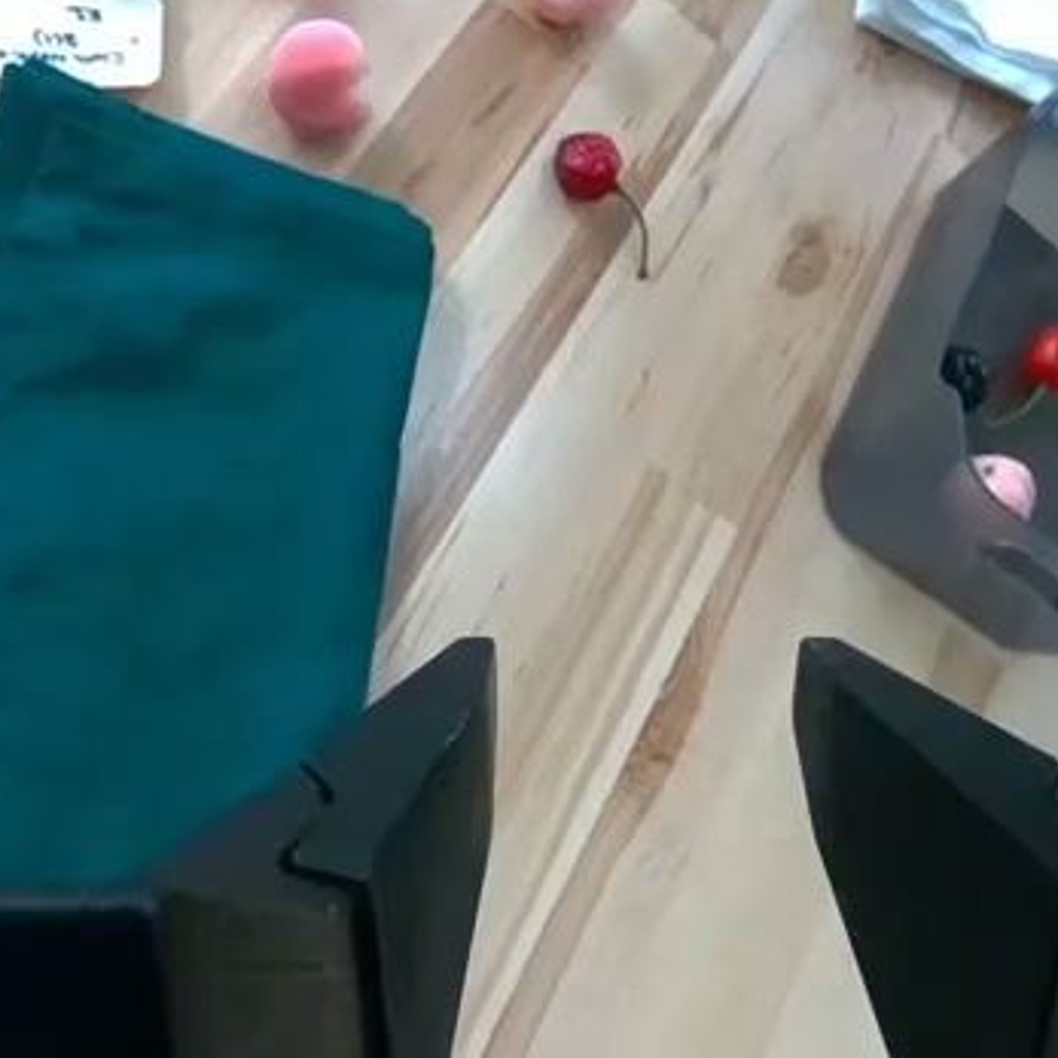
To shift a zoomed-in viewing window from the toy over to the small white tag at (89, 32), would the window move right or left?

left

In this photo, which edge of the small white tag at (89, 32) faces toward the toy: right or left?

right

